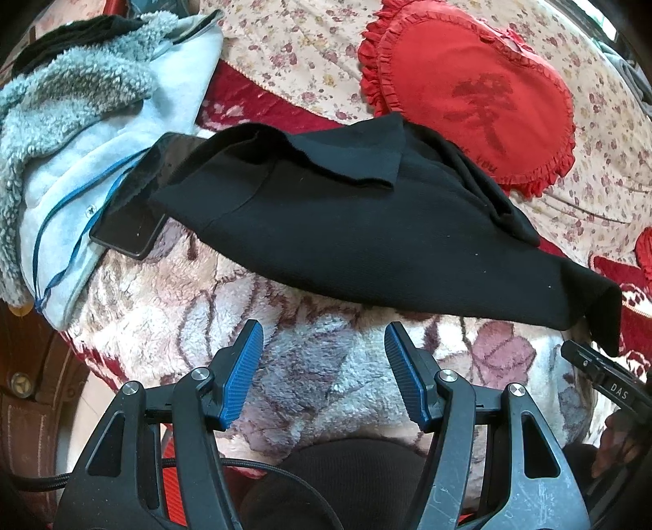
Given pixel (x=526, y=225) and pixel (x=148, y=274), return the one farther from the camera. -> pixel (x=526, y=225)
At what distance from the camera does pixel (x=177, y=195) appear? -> about 5.9 in
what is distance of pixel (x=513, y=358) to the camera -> about 6.4 in
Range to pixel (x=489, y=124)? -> about 10.6 in
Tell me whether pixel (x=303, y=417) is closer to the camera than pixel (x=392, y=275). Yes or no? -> yes
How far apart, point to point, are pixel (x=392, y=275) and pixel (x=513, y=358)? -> about 5.6 in
